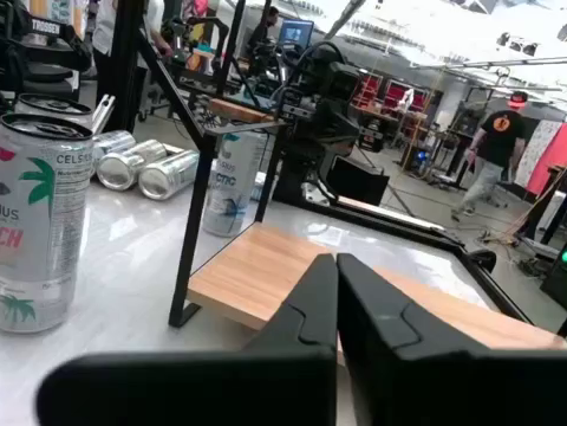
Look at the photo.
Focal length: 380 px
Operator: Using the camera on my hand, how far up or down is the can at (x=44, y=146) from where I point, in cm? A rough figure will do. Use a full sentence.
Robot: The gripper's vertical error to the can at (x=44, y=146), expressed in its own frame, is 1 centimeter up.
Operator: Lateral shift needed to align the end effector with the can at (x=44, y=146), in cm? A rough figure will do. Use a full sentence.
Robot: Centering the tool tip on the can at (x=44, y=146) calls for a sideways translation of 17 centimeters to the left.
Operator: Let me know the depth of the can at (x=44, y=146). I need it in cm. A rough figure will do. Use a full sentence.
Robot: Measured from the camera, the can at (x=44, y=146) is 24 centimeters away.
